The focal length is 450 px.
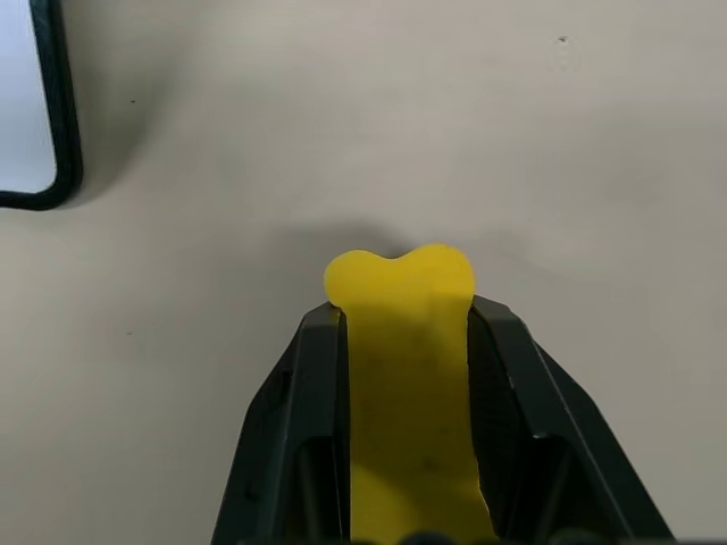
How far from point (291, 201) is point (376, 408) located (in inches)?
2.48

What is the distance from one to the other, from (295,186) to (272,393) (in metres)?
0.071

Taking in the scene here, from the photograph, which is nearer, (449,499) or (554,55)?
(449,499)

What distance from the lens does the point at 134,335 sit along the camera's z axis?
0.378ft

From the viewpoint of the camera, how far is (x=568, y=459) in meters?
0.060

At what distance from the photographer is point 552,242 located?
0.404ft

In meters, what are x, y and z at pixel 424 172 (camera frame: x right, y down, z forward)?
(0.018, -0.028, 0.125)

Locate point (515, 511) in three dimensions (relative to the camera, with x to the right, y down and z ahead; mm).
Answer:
(23, 36, 67)

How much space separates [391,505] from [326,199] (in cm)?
7.8

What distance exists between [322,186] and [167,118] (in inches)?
1.84

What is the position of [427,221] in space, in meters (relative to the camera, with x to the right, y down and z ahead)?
(0.019, -0.014, 0.123)

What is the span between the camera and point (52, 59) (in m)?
0.103

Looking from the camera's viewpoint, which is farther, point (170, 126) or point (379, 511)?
point (170, 126)

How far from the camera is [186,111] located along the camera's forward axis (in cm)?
12.4

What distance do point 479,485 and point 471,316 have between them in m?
0.032

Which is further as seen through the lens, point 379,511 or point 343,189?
point 343,189

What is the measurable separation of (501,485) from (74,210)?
12.2cm

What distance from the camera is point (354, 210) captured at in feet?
0.407

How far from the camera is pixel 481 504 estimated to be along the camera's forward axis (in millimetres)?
84

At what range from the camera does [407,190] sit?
0.408 ft

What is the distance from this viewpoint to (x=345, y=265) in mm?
91
